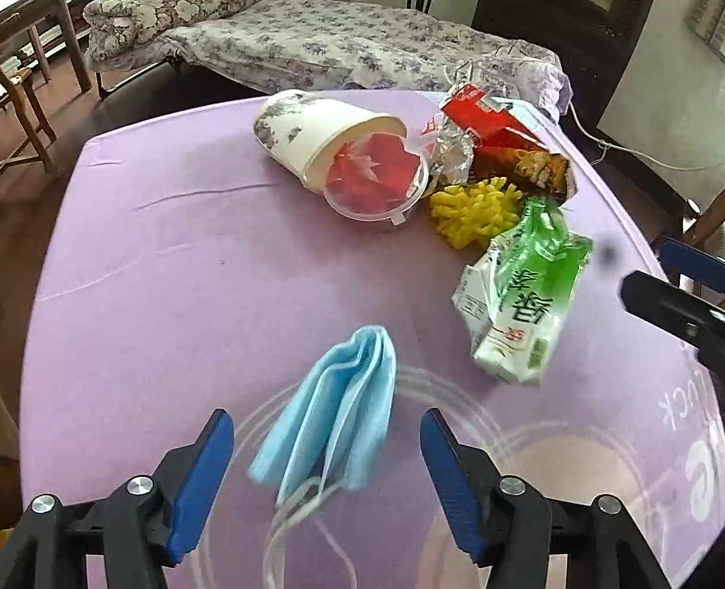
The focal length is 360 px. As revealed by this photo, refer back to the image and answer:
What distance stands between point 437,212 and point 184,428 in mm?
171

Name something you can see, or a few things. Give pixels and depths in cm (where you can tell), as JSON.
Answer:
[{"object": "green carton", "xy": [524, 308], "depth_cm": 15.8}, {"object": "paper cup", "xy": [316, 128], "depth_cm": 18.9}, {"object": "blue mask", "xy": [339, 400], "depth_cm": 13.0}, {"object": "red bag", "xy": [489, 128], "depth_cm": 18.1}, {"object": "clear lid", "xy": [379, 203]}]

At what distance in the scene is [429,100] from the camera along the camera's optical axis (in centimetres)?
31.1

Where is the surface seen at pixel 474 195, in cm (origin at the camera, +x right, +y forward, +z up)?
(6.1, 18.1, 5.4)

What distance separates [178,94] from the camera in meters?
1.171

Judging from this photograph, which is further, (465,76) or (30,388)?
(465,76)

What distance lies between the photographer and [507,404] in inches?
6.31

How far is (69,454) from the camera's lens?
11.6 centimetres

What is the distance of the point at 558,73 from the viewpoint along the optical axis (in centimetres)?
58.8

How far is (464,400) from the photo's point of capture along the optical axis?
0.522 ft

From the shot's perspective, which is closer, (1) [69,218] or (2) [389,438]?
(2) [389,438]

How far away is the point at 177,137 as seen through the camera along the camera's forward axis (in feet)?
0.792

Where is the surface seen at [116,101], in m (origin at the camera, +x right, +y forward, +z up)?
(-1.085, 1.164, 0.923)

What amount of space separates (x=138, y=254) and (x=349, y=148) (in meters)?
0.137

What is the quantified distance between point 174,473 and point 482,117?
22.0 cm

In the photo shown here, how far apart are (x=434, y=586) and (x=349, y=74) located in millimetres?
856

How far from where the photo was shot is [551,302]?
0.154 m
